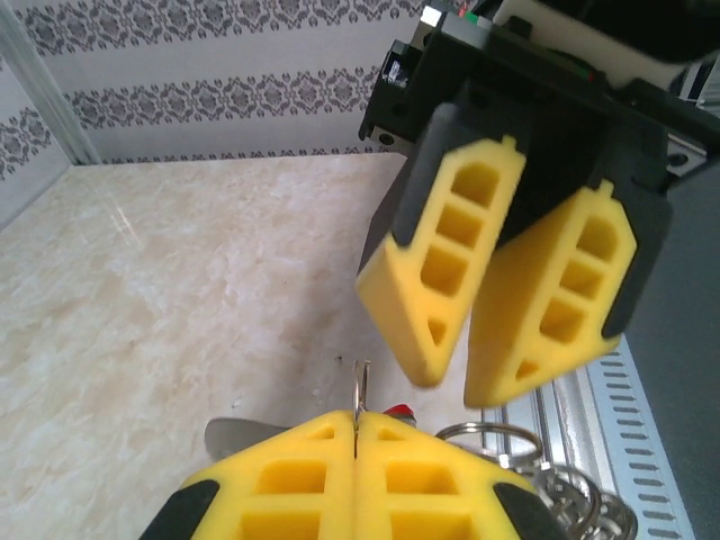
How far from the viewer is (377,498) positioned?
61 mm

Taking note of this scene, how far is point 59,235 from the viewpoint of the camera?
2.123 ft

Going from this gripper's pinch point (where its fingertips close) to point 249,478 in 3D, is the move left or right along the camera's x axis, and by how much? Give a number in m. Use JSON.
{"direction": "left", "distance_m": 0.016}

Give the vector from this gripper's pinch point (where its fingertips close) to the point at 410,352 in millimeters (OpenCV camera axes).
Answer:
(13, -15, 16)

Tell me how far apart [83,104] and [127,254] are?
1.325 ft

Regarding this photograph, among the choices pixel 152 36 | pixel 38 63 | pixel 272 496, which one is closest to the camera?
pixel 272 496

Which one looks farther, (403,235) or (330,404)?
(330,404)

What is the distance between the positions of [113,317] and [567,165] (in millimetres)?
512

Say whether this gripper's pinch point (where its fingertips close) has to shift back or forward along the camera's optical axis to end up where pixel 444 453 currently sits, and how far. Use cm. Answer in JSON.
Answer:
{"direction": "back", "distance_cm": 2.1}

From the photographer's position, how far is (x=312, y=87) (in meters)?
0.705

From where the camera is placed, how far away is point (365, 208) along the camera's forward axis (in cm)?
58.8

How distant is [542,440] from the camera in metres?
0.341

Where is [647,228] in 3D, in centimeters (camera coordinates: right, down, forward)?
(7.7, -1.2, 11.4)

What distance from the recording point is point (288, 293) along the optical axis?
0.495 meters

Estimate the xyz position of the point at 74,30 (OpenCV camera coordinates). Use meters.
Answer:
(-0.450, -0.394, 0.709)

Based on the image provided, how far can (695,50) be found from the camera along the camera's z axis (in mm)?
99

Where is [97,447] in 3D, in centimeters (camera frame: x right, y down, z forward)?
(-22.6, 15.4, 38.9)

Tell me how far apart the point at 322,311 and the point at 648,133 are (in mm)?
376

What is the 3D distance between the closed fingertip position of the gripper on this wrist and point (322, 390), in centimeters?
31.5

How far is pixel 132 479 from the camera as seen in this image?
363mm

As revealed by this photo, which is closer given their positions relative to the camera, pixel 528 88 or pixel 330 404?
pixel 528 88

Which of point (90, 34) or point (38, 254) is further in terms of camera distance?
point (90, 34)

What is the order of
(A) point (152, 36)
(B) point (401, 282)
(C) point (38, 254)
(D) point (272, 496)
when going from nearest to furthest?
(D) point (272, 496)
(B) point (401, 282)
(C) point (38, 254)
(A) point (152, 36)

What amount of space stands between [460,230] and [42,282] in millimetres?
631

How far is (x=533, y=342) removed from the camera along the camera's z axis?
4.33 inches

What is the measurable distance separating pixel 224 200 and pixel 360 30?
0.315 metres

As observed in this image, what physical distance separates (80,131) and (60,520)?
73.7cm
